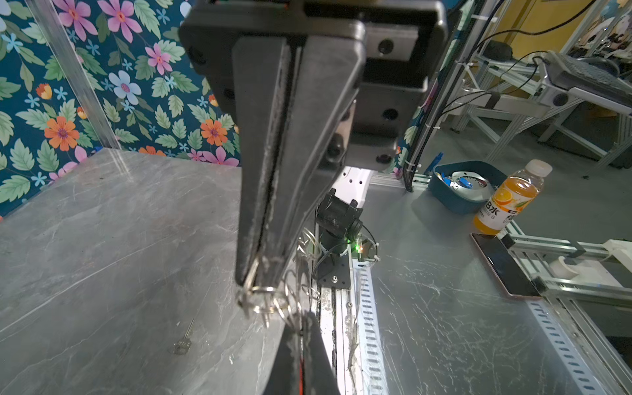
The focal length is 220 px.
Query: What's the z-distance of the point at (277, 54) from the camera?
Result: 8cm
Query: Quick check: how far is the point at (282, 218) from the point at (404, 350)?
Result: 44cm
Query: I'd like to know the distance between the point at (277, 54) and the point at (357, 319).
Result: 44cm
Query: Does the point at (404, 350) sit beyond the 30cm mark from the camera? Reply YES or NO.
Result: YES
Query: Please give distance of the point at (144, 34) from the point at (137, 268).
Result: 54cm
Query: What is the depth value of the point at (144, 34)?
Result: 56cm
